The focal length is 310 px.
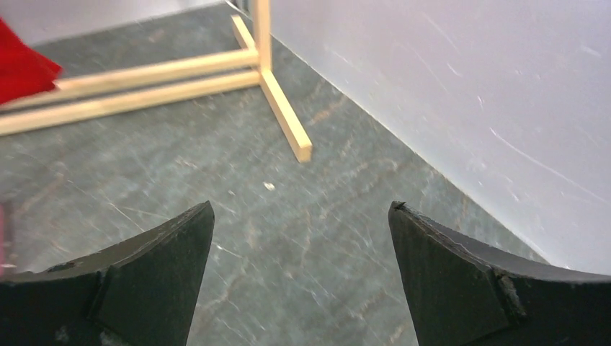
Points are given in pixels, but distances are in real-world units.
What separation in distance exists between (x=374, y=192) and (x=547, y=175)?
0.461 ft

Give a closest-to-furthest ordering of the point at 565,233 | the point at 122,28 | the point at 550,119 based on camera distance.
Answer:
the point at 550,119
the point at 565,233
the point at 122,28

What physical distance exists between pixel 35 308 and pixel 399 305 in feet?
0.72

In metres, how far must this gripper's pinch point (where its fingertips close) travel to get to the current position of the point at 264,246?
0.11

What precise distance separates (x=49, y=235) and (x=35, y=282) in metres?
0.25

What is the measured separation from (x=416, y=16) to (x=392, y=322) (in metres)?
0.26

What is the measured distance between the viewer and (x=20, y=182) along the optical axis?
0.28 metres

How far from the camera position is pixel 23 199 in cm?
26.6

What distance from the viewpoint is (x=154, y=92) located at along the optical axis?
33.8cm

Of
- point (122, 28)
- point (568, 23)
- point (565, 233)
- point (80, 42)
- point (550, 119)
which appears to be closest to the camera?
point (568, 23)

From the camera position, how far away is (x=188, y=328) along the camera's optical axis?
0.12 m

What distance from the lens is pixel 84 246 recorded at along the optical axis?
24.2 cm

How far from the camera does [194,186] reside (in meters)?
0.28

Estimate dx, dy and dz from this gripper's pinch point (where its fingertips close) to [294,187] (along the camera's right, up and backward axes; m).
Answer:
(-0.007, 0.004, -0.138)

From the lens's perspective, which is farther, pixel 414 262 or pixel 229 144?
pixel 229 144

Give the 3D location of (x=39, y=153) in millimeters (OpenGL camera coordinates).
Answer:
(-257, 20, -299)

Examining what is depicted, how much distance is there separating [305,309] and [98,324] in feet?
0.56

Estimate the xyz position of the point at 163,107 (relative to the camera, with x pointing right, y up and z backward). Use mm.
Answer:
(-157, 75, -348)

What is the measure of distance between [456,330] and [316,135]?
10.31 inches

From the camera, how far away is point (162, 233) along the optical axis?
10.1 centimetres

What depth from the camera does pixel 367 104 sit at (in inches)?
15.31

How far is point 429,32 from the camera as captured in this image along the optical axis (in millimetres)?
282

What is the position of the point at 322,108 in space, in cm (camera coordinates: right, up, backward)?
(2.1, 7.6, -36.1)

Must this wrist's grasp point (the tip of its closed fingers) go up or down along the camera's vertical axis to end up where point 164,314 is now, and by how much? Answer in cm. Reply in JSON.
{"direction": "down", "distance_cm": 2.7}

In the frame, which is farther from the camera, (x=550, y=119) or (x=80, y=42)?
(x=80, y=42)

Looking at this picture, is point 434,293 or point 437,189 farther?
point 437,189

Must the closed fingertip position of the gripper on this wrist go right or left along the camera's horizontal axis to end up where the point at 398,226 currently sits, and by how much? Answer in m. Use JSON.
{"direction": "right", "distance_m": 0.043}
